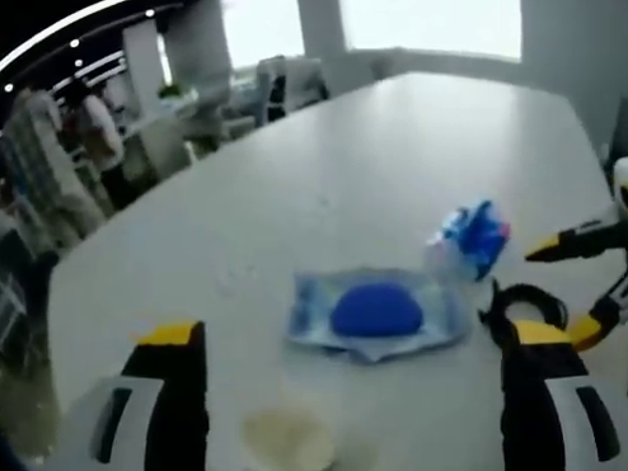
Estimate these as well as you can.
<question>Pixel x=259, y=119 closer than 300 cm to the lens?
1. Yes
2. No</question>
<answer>1.</answer>
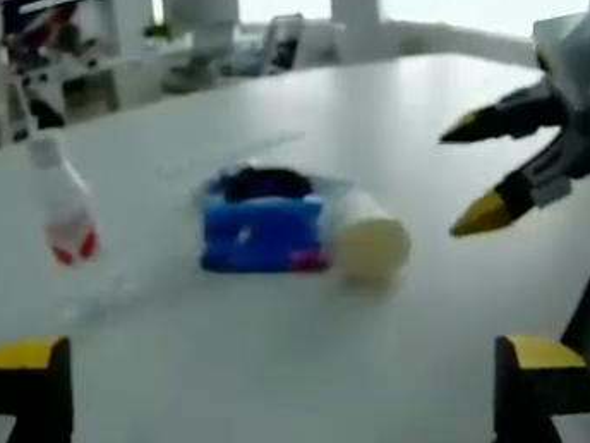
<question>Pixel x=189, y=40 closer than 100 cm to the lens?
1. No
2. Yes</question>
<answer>1.</answer>
